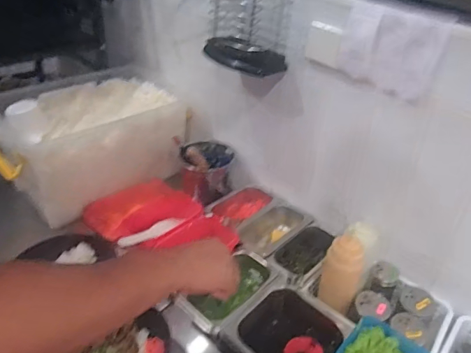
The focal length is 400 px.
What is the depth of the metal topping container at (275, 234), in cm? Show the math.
Endpoints: (243, 249), (294, 208)
True span ≈ 14.6 cm
Span in the image = √((294 − 243)² + (249 − 208)²) = 65 px
Distance = focal length × true span ÷ span in the image = 400 × 14.6 ÷ 65 = 89.8 cm
